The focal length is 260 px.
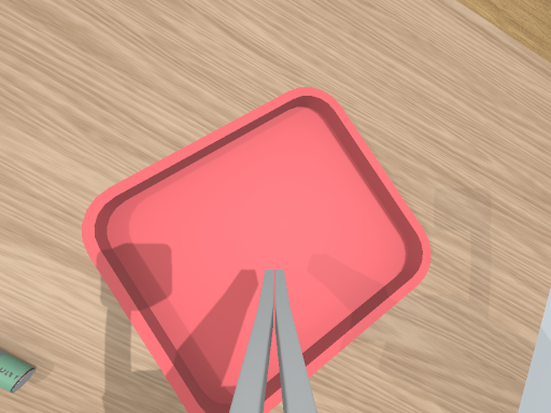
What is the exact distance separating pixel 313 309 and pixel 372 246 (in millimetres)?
72

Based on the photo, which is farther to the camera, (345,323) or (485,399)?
(485,399)

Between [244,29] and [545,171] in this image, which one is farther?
[545,171]

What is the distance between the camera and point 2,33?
0.642 ft

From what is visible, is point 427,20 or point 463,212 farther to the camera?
point 427,20

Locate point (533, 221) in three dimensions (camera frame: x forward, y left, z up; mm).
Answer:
(254, -256, -14)

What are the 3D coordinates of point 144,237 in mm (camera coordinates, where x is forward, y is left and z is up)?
(190, 97, -23)

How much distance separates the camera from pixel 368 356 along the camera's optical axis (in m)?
0.209

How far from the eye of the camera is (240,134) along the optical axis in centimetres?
20.9

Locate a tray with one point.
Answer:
(248,222)

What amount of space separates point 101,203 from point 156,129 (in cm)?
7.2

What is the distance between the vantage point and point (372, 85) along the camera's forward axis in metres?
0.245

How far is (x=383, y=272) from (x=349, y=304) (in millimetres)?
41

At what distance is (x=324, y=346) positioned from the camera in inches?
7.40

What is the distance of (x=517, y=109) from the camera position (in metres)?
0.271

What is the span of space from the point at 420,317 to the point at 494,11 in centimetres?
165.1

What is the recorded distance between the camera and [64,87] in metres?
0.198

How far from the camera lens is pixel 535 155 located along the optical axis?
0.874 ft
